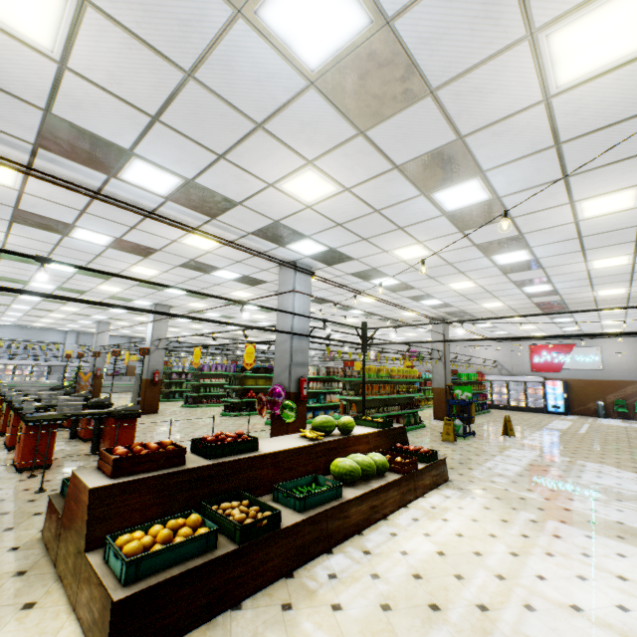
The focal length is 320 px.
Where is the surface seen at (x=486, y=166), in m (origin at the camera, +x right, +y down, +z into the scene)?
(2.37, -2.15, 4.51)

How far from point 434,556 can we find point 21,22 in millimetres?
6726

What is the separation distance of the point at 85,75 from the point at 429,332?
2116 cm

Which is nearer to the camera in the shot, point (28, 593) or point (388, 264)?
point (28, 593)

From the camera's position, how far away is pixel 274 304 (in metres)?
14.1

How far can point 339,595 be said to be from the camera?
2.99 metres

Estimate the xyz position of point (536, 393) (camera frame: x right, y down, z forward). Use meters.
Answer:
(14.20, 4.88, 20.70)

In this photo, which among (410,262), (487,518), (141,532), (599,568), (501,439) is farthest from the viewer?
(501,439)

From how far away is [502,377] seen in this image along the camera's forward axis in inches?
864

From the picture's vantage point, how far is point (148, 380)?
14.3 metres

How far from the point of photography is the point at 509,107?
11.6 ft

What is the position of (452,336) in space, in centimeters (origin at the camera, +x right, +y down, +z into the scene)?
(982, 135, 2336)

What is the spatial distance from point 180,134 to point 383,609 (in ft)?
18.4

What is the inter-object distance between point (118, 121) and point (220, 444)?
4.19 meters

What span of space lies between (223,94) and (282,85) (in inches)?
26.2

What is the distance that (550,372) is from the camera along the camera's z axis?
20922 mm

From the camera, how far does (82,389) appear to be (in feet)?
63.2

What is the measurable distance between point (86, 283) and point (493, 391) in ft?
79.2

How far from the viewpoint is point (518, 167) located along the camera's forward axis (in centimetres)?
451

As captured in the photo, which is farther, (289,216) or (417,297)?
(417,297)

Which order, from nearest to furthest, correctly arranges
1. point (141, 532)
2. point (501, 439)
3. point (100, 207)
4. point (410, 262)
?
point (141, 532) < point (100, 207) < point (410, 262) < point (501, 439)

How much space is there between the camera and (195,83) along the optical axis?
11.0 ft
